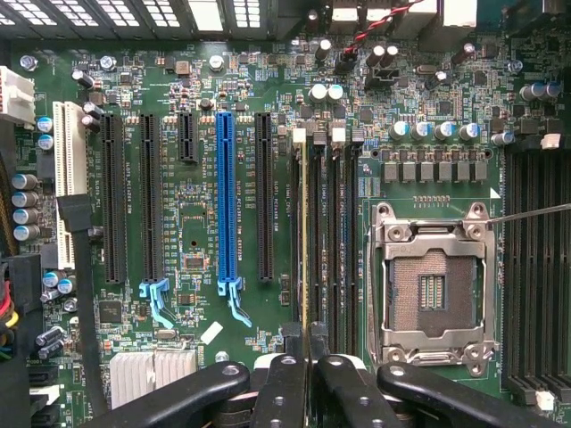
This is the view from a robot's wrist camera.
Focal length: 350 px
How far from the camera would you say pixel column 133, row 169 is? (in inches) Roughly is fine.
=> Its depth is about 8 in.
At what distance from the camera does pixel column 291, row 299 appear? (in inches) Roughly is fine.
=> Close to 8 in.
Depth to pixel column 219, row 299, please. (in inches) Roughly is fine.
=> Depth: 8 in.
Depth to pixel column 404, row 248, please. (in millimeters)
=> Close to 196 mm.
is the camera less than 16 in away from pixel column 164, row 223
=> Yes
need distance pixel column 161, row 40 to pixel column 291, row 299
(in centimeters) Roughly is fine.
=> Just about 16 cm.
